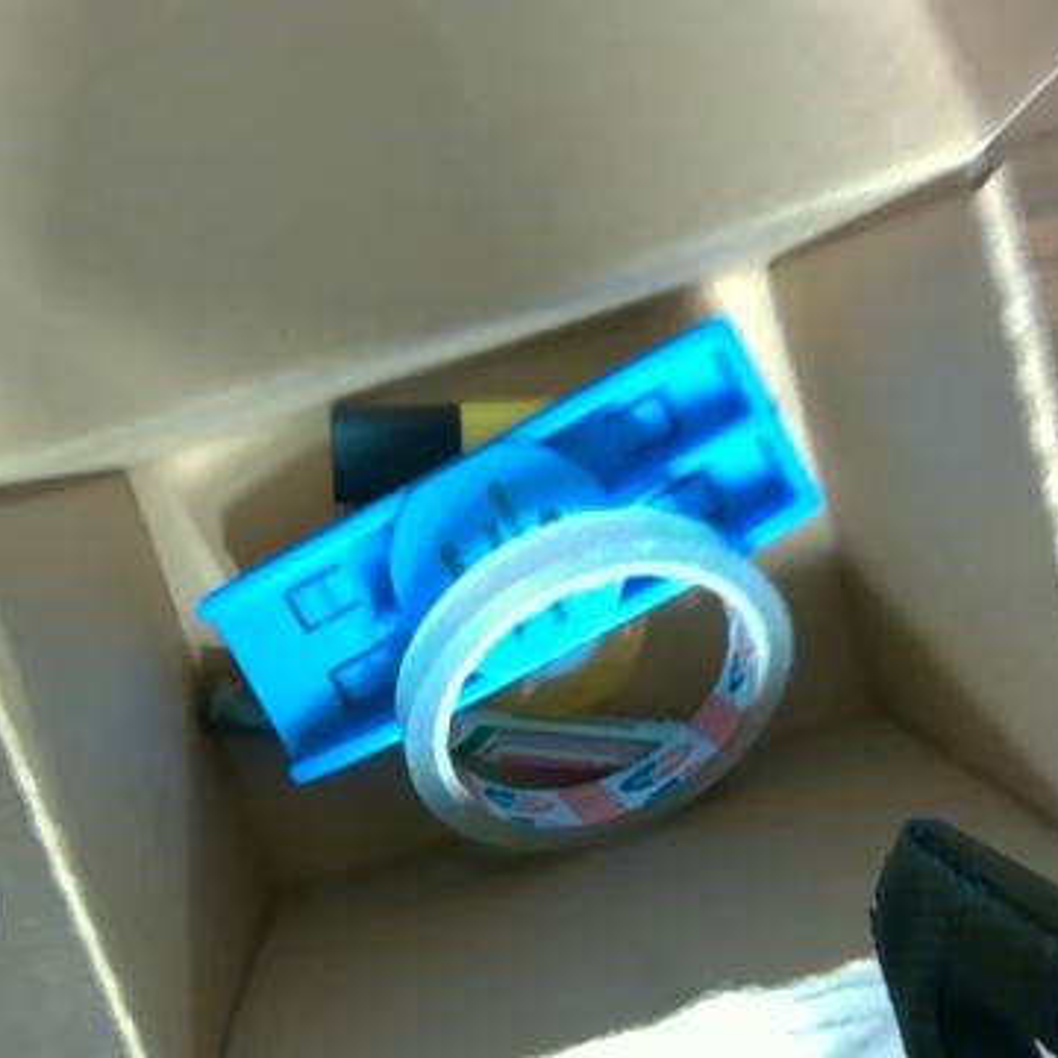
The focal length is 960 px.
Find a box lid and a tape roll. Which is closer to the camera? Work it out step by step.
Box lid: pixel (74, 230), depth ≈ 16.4 cm
Tape roll: pixel (598, 548), depth ≈ 19.7 cm
Compare the depths: 16.4 < 19.7
Answer: box lid
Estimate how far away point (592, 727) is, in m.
0.255
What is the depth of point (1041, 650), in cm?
17.7
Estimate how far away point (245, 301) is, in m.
0.161
